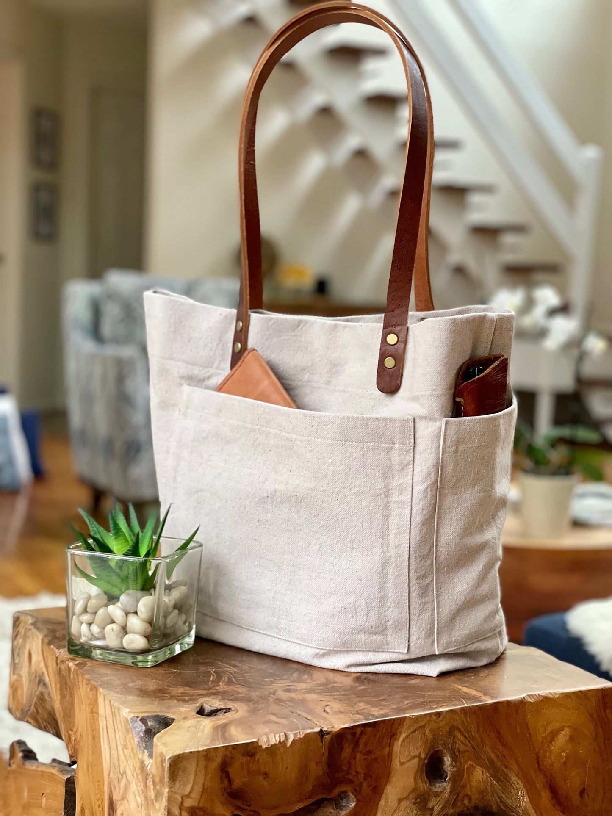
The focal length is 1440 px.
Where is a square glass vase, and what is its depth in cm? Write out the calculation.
Position in the image: (131, 604)
Opposite edges: (67, 619), (198, 587)
Size in pixels = √((198 - 67)² + (619 - 587)²) = 135 px
Physical size ≈ 12.8 cm
Depth = focal length × physical size / size in pixels = 1440 × 12.8 / 135 = 136.5 cm
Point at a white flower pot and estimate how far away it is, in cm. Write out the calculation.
Position in the image: (546, 504)
Opposite edges: (542, 538), (550, 476)
Size in pixels = √((550 - 542)² + (538 - 476)²) = 63 px
Physical size ≈ 11.7 cm
Depth = focal length × physical size / size in pixels = 1440 × 11.7 / 63 = 267.4 cm
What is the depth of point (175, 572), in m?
1.38
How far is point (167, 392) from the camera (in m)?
1.51
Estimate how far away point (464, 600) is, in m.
1.40
